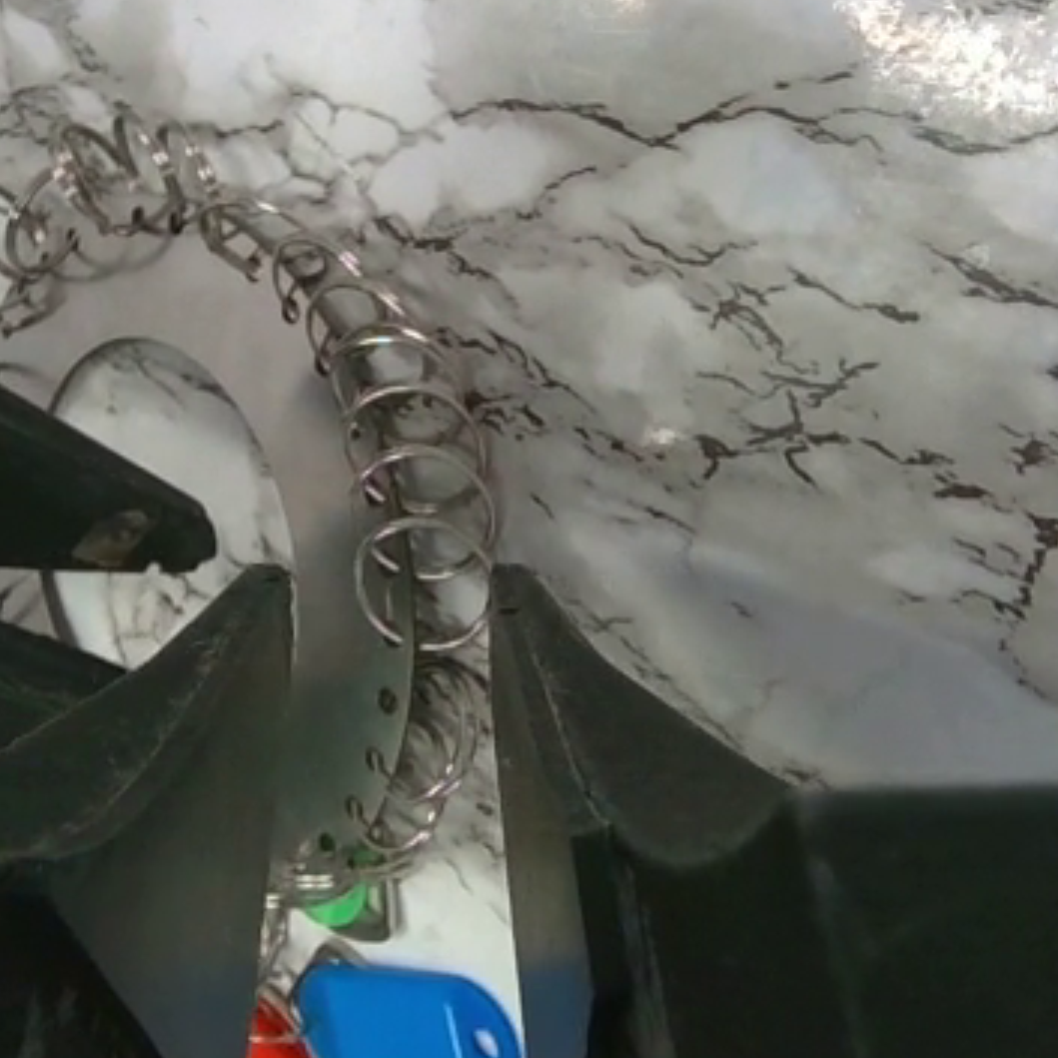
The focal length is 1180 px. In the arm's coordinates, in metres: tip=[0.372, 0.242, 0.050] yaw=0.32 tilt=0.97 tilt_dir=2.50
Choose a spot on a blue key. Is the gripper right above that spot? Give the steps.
Blue key: at (403, 1032)
Going straight down, the gripper lands at: (542, 546)
Gap right in the image: about -0.029 m
Gap up in the image: about -0.090 m
Image right, in the arm's axes = (cos(yaw), sin(yaw)) = (cos(0.32), sin(0.32)) = (0.949, 0.315)
Image up, in the arm's axes = (-sin(yaw), cos(yaw)) = (-0.315, 0.949)
Move = gap right * image right + gap up * image up = -0.029 * (0.949, 0.315) + (-0.090) * (-0.315, 0.949) = (0.001, -0.095) m
New position = tip + move = (0.372, 0.242) + (0.001, -0.095) = (0.373, 0.147) m
Distance to move = sqrt(0.001^2 + (-0.095)^2) = 0.095 m
Lined up (within 0.02 m)? 0.095 >= 0.02, so no
